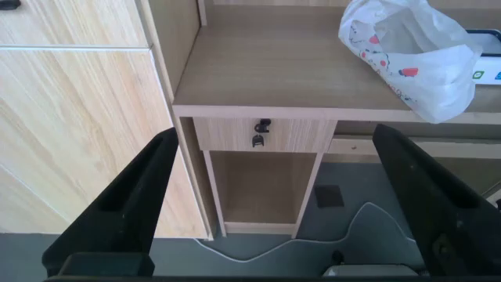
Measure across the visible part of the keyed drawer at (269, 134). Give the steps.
True span ≈ 29.3 cm
Opposite edges: (196, 133), (332, 136)
Span in pixels = sqrt((332 - 196)^2 + (136 - 133)^2) = 136 px
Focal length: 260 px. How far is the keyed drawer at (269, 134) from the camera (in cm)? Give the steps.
Depth = focal length * true span / span in pixels = 260 * 29.3 / 136 = 56.0 cm
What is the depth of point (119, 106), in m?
0.487
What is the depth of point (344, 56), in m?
0.587
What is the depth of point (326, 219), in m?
1.090
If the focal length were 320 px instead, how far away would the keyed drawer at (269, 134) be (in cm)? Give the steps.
Depth = focal length * true span / span in pixels = 320 * 29.3 / 136 = 68.9 cm
